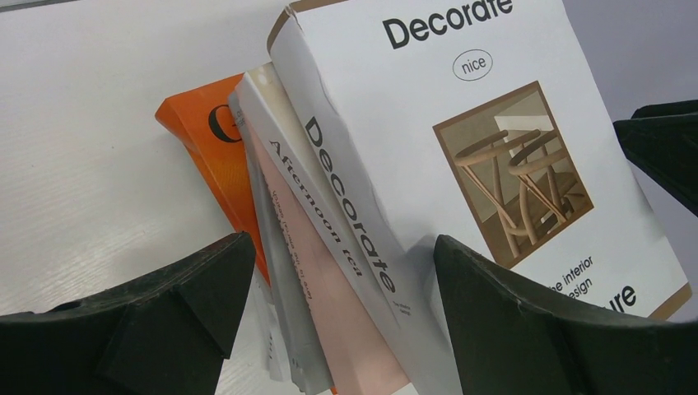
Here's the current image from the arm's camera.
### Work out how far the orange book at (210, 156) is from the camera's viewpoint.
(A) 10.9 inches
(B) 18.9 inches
A

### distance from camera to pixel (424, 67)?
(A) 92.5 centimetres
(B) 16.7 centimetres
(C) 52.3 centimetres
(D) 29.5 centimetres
B

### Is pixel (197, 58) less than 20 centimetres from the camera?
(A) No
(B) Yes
A

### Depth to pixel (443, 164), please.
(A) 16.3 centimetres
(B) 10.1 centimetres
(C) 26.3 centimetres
A

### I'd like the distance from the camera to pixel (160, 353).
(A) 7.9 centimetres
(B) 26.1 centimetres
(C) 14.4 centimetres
A

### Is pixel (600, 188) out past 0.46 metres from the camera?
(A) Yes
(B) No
B

